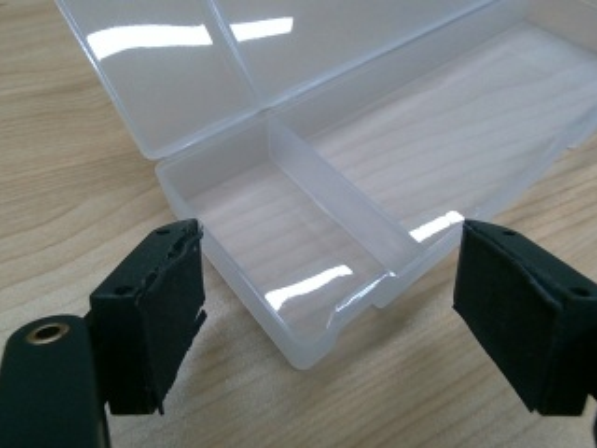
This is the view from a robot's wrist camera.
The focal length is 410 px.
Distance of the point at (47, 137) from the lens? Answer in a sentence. The depth at the point at (47, 137) is 6.0 inches.
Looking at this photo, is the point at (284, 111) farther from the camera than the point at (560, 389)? yes
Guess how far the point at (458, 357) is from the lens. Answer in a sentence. The distance from the camera to the point at (458, 357) is 4.4 inches.
